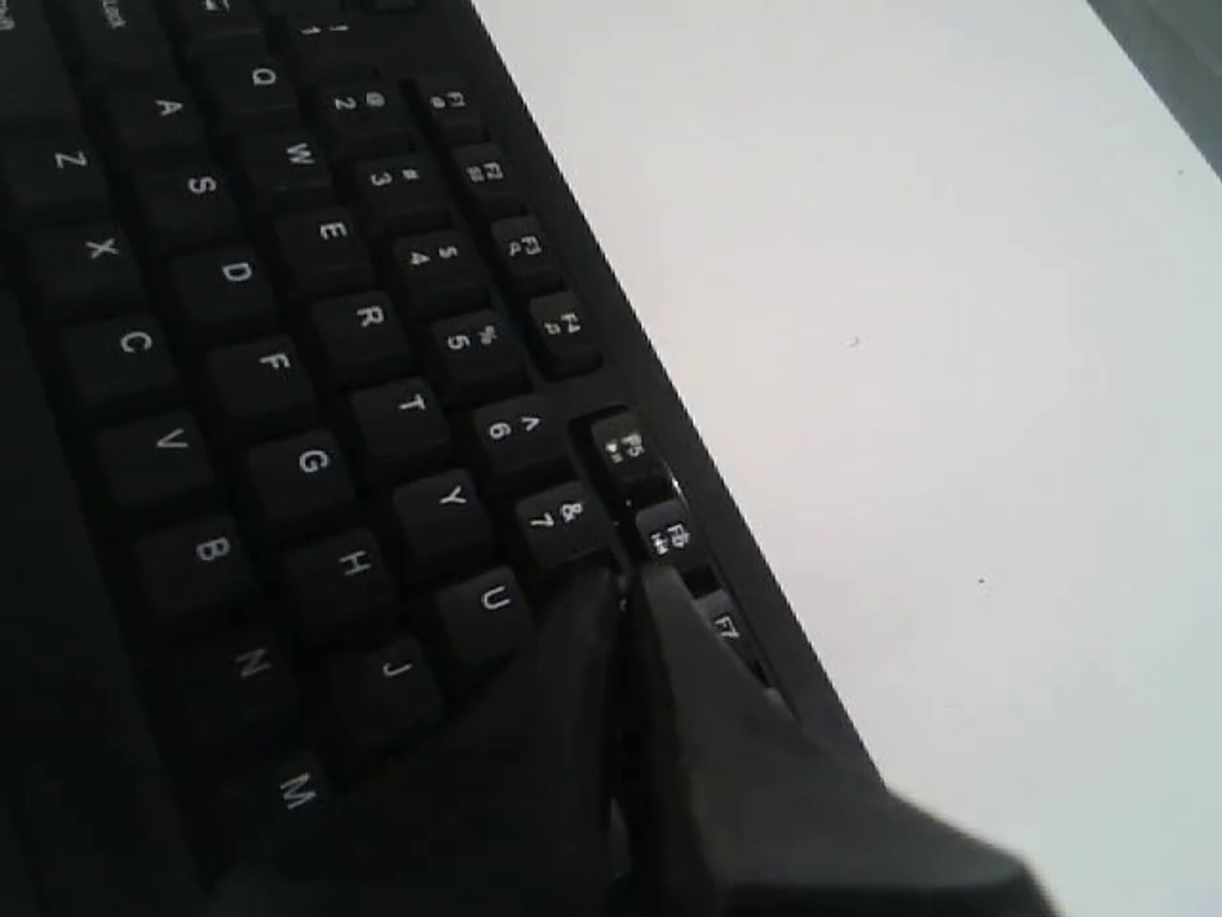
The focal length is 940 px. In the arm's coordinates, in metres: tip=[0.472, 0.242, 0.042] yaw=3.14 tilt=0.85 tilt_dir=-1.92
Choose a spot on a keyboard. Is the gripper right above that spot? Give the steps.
Keyboard: at (333, 381)
Going straight down, the gripper lands at: (531, 718)
Error right in the picture ≈ -0.038 m
Error up in the picture ≈ 0.055 m
Picture right, in the arm's axes = (cos(yaw), sin(yaw)) = (cos(3.14), sin(3.14)) = (-1.000, 0.002)
Picture up, in the arm's axes = (-sin(yaw), cos(yaw)) = (-0.002, -1.000)
Move = error right × picture right + error up × picture up = -0.038 × (-1.000, 0.002) + 0.055 × (-0.002, -1.000) = (0.038, -0.055) m
New position = tip + move = (0.472, 0.242) + (0.038, -0.055) = (0.510, 0.187) m
Distance to move = √(0.038² + (-0.055)²) = 0.067 m
Lined up (within 0.02 m)? 0.067 ≥ 0.02, so no
